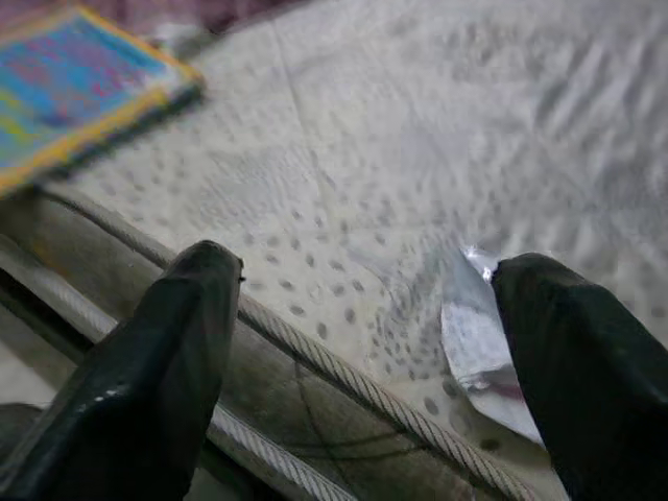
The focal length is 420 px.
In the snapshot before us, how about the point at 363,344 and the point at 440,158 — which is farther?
the point at 440,158

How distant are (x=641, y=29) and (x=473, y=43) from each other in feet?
0.785

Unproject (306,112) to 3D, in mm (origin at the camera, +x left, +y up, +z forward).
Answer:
(21, 116, 361)

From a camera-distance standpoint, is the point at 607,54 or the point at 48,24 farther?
the point at 607,54

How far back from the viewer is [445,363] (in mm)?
211

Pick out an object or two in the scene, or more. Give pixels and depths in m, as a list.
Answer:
- paper (478, 349): 0.207 m

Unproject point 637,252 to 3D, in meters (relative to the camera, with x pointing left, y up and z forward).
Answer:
(-0.193, -0.002, 0.268)

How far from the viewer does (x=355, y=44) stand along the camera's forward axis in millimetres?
459

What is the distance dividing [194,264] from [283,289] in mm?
153

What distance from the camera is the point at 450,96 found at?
391 millimetres

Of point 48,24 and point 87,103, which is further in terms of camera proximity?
point 48,24

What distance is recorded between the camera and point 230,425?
0.809 ft

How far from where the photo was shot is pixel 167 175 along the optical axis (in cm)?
29.7

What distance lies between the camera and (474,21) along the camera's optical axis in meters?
0.520

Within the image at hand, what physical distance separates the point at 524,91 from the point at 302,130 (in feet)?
0.743

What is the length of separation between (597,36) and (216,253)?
1.976ft

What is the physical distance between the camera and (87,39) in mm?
373

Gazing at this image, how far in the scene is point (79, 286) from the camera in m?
0.289
